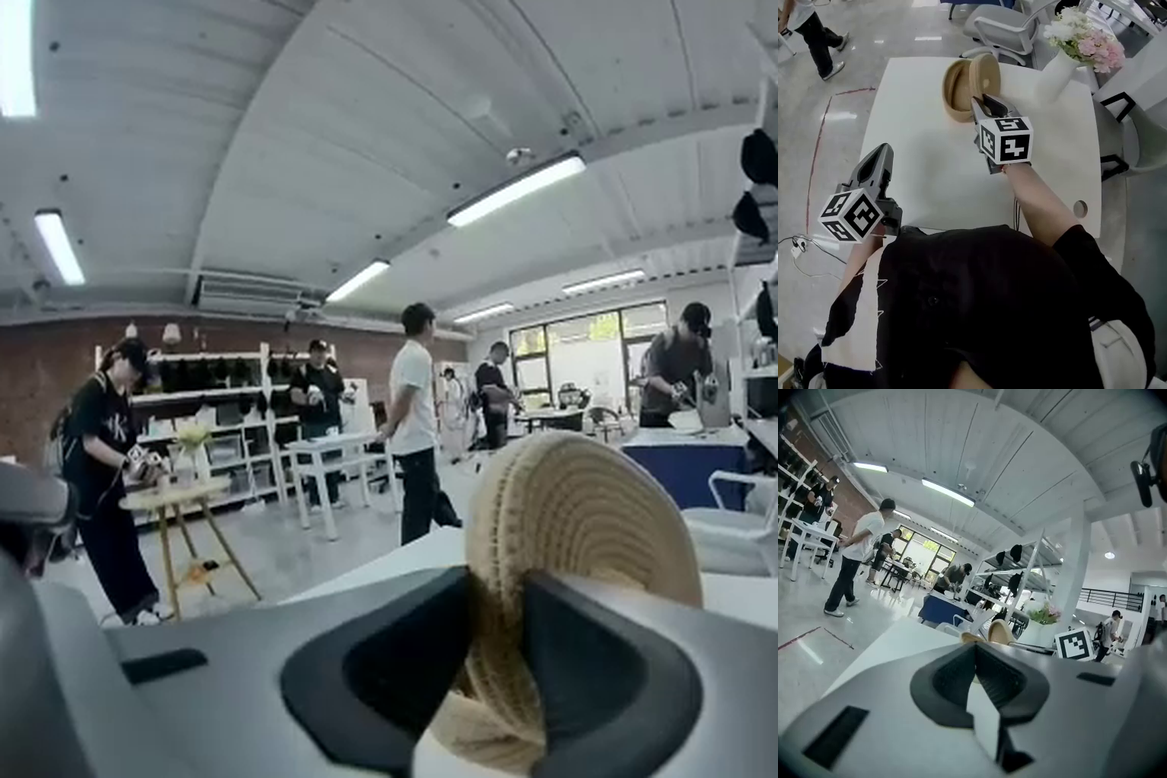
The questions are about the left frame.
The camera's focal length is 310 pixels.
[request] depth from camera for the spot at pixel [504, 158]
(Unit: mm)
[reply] That's 2047 millimetres.
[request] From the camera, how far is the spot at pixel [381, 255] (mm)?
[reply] The depth is 3658 millimetres.
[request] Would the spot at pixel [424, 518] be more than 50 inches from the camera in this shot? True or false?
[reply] True
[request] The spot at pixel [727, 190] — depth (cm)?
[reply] Roughly 148.7 centimetres.
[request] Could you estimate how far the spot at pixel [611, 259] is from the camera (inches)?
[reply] I'd say 118.8 inches.
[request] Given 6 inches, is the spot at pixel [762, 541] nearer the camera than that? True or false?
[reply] False
